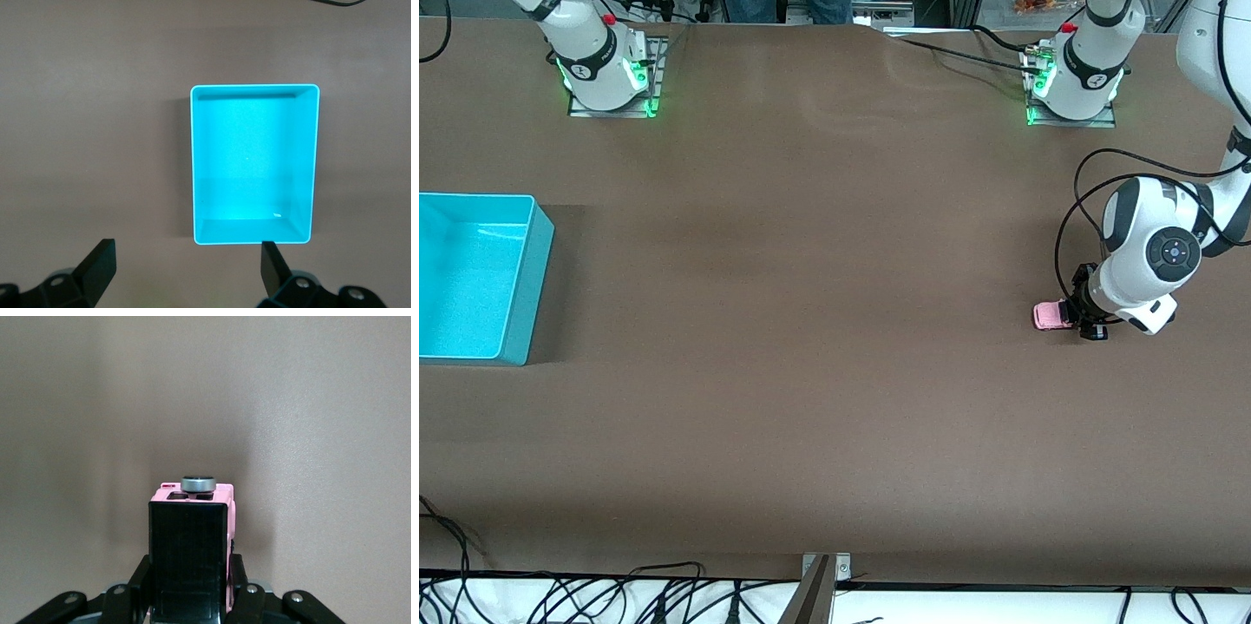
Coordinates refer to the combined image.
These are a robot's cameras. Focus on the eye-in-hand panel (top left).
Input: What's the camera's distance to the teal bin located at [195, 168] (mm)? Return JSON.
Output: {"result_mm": 503}
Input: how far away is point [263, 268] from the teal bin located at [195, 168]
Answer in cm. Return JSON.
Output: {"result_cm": 36.8}
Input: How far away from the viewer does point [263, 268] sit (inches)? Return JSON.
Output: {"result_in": 5.5}
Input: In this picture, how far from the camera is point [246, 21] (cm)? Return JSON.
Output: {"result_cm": 52.8}
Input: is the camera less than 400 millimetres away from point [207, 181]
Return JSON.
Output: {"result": false}
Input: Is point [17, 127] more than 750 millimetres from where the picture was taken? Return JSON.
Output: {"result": false}
